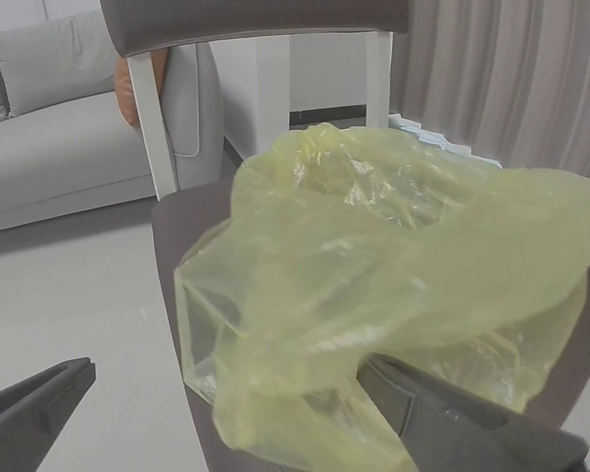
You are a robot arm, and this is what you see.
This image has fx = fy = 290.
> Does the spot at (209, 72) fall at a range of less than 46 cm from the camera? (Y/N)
N
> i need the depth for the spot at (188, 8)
21.8 cm
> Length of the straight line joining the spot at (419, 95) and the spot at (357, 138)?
179.8 cm
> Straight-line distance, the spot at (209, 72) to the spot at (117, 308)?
71.6 cm
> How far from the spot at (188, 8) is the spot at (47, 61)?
114.8 cm
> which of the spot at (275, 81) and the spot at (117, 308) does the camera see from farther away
the spot at (275, 81)
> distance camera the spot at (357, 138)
27.0 cm
